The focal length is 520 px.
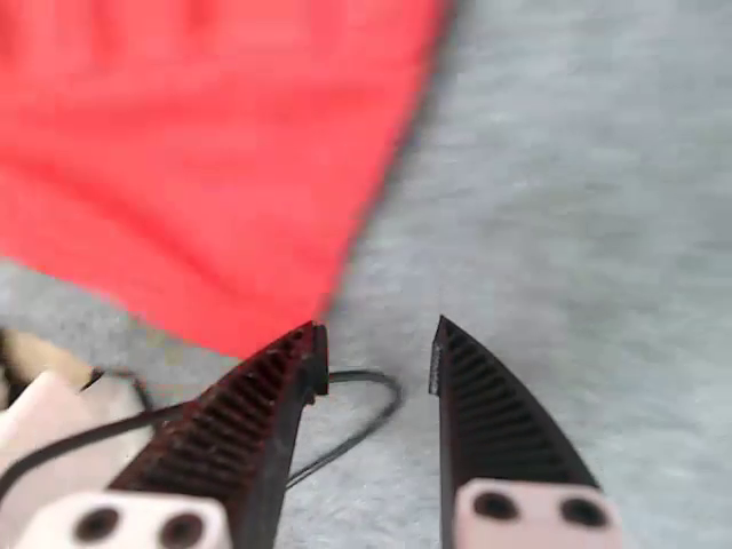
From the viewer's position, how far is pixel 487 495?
78 mm

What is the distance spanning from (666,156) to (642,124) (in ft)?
0.042

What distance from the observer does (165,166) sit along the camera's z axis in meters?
0.159

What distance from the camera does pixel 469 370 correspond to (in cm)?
11.2

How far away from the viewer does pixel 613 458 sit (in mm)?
206

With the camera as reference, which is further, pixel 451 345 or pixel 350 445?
pixel 350 445

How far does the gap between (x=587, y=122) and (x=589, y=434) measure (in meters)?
0.121

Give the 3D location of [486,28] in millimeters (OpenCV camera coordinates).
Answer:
(33, -63, 137)

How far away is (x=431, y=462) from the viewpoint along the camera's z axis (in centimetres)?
21.0

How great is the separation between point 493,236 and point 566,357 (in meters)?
0.056

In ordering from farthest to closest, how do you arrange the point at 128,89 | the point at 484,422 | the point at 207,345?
the point at 207,345, the point at 128,89, the point at 484,422

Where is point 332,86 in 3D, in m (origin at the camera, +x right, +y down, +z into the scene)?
(-0.007, -0.051, 0.145)

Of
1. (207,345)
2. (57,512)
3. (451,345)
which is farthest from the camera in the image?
(207,345)

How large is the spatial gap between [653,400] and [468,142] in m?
0.122

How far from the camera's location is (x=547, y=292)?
17.3cm

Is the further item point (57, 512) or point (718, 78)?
point (718, 78)

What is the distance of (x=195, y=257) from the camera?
17.1 cm

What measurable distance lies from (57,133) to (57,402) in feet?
0.267

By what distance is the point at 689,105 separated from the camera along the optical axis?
143 mm

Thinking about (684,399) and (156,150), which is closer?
(156,150)

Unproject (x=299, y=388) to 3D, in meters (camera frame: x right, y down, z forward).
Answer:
(-0.013, 0.027, 0.115)

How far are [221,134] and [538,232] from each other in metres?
0.101

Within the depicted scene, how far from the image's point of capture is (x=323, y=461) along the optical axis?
0.211 metres
